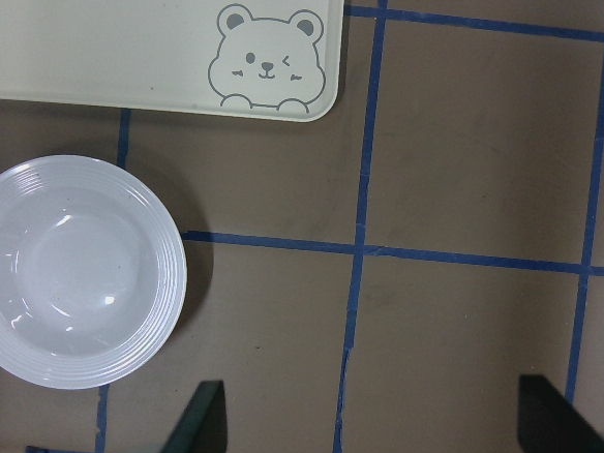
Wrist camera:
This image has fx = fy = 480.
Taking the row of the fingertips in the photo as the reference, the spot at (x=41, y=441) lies below it.
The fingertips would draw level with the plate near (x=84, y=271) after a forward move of 317 mm.
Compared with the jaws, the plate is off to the left.
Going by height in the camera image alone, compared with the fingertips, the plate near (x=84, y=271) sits higher.
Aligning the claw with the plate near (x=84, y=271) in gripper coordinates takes 261 mm left and 34 mm down.
